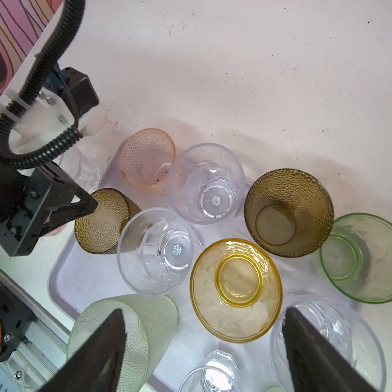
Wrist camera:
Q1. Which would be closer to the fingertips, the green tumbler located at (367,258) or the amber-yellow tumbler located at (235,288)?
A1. The amber-yellow tumbler.

